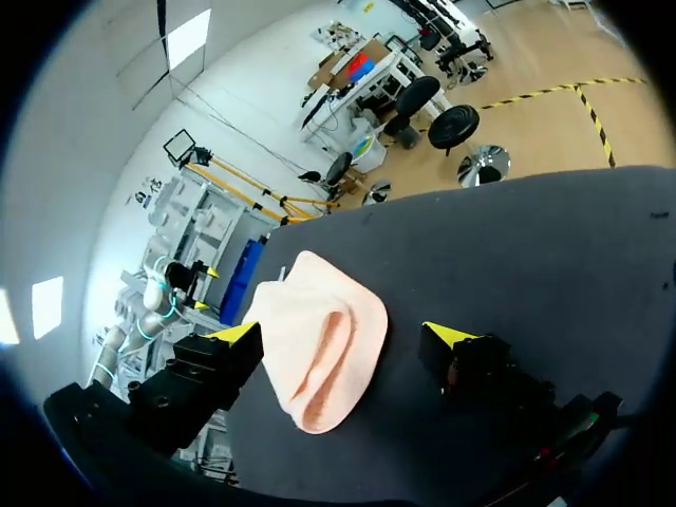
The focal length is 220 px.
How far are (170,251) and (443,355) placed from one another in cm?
227.2

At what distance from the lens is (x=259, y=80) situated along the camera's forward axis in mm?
2308

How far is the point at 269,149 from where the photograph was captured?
2.47m

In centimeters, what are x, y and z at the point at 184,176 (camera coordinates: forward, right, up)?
(162.6, -149.7, 68.8)

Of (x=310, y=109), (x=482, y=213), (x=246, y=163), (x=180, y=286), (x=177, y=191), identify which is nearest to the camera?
(x=482, y=213)

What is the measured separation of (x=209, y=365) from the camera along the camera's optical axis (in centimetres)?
6.6

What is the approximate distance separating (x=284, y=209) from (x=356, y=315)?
2207 mm

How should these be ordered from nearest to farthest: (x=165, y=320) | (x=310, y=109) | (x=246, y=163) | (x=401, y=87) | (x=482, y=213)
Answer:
(x=482, y=213)
(x=165, y=320)
(x=310, y=109)
(x=246, y=163)
(x=401, y=87)

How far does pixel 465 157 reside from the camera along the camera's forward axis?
1190 millimetres

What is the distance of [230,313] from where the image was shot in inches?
73.38

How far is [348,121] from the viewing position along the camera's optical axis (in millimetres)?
2841

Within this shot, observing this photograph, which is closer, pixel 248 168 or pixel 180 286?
pixel 180 286

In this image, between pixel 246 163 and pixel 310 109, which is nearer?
pixel 310 109

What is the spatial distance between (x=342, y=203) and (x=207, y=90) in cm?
248.2

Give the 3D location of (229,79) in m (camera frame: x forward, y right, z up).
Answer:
(2.107, -1.572, 2.360)

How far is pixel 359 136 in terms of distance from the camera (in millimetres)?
2598

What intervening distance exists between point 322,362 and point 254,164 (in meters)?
2.68

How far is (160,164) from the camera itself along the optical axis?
1.87 meters

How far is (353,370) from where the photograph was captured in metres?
0.20

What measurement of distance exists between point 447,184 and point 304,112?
1.70 meters

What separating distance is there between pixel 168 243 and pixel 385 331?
2245mm

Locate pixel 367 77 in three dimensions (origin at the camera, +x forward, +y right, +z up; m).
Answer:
(1.327, 0.184, 1.321)

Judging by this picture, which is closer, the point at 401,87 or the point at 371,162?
the point at 371,162
